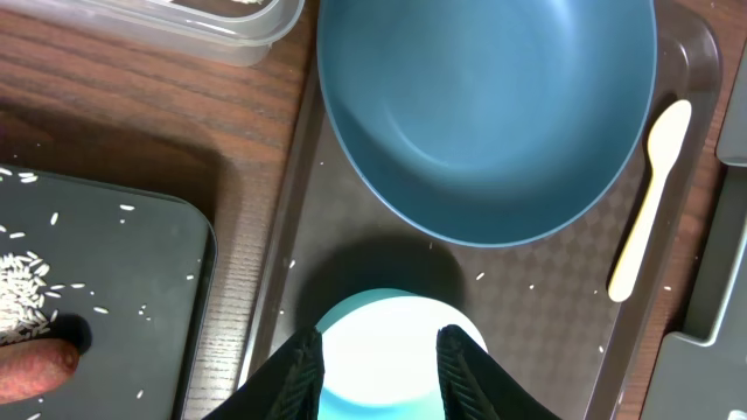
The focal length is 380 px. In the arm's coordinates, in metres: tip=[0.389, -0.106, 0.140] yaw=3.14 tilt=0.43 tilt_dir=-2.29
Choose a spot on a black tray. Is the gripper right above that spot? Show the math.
Black tray: at (562, 334)
Where the gripper would land: (306, 235)
Offset right in the image ~ 0.197 m
Offset up in the image ~ -0.089 m
Image right, in the arm's axes = (cos(yaw), sin(yaw)) = (cos(3.14), sin(3.14)) = (-1.000, 0.002)
Image up, in the arm's axes = (-sin(yaw), cos(yaw)) = (-0.002, -1.000)
Move = offset right * image right + offset up * image up = 0.197 * (-1.000, 0.002) + (-0.089) * (-0.002, -1.000) = (-0.197, 0.089) m
New position = tip + move = (0.389, -0.106) + (-0.197, 0.089) = (0.192, -0.017) m
Distance to move = sqrt((-0.197)**2 + 0.089**2) = 0.216 m
Lined up (within 0.02 m)? 0.216 >= 0.02, so no
